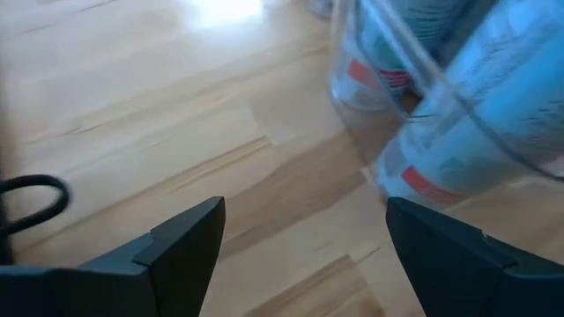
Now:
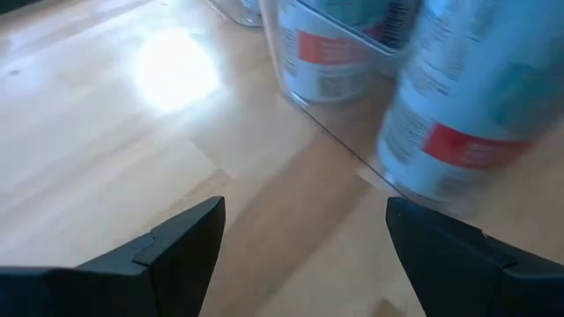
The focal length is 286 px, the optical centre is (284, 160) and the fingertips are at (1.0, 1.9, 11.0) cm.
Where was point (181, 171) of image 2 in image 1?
[236, 127]
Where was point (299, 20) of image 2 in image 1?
[357, 52]
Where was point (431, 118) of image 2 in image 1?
[410, 161]
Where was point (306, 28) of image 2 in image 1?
[358, 59]
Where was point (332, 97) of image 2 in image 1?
[362, 106]
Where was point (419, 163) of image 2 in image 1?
[397, 181]
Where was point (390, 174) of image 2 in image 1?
[380, 179]
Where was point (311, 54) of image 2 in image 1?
[356, 74]
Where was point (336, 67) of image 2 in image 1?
[370, 89]
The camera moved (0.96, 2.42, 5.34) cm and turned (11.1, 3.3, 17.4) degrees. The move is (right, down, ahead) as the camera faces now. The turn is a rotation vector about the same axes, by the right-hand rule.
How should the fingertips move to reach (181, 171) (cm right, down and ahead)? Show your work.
Same point in image 1: (236, 127)
Lens distortion: small
With the camera's turn undone = (236, 127) rotated by (-11.1, -3.3, -17.4) degrees = (220, 200)
Parallax in x = 220 - 181 = 39 px
Pixels from centre = 220 - 284 = -64 px
Depth = (focal length * move right - pixels from centre * move ahead) / parallax = (286 * 0.96 - (-64) * 5.34) / 39 = (274.56 - (-341.76)) / 39 = 616.32 / 39 = 15.8 cm
Right of the camera = (x - centre x) * depth / focal length = (181 - 284) * 15.8 / 286 = -5.7 cm
Down from the camera = (y - centre y) * depth / focal length = (171 - 160) * 15.8 / 286 = 0.6 cm
From the fingertips = (right, down, depth) - fingertips = (-5.7, 0.6, 15.8) - (1.0, 1.9, 11.0) = (-6.7, -1.3, 4.8) cm
Between the fingers? no
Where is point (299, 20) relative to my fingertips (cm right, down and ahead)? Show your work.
Same point in image 1: (357, 52)
Lens distortion: small
With the camera's turn undone = (357, 52) rotated by (-11.1, -3.3, -17.4) degrees = (311, 99)
Parallax in y = 99 - 20 = 79 px
Pixels from centre = 99 - 160 = -61 px
Depth = (focal length * move down - pixels from centre * move ahead) / parallax = (286 * 2.42 - (-61) * 5.34) / 79 = (692.12 - (-325.74)) / 79 = 1017.86 / 79 = 12.9 cm
Right of the camera = (x - centre x) * depth / focal length = (299 - 284) * 12.9 / 286 = 0.7 cm
Down from the camera = (y - centre y) * depth / focal length = (20 - 160) * 12.9 / 286 = -6.3 cm
From the fingertips = (right, down, depth) - fingertips = (0.7, -6.3, 12.9) - (1.0, 1.9, 11.0) = (-0.3, -8.2, 1.9) cm
Between the fingers? no
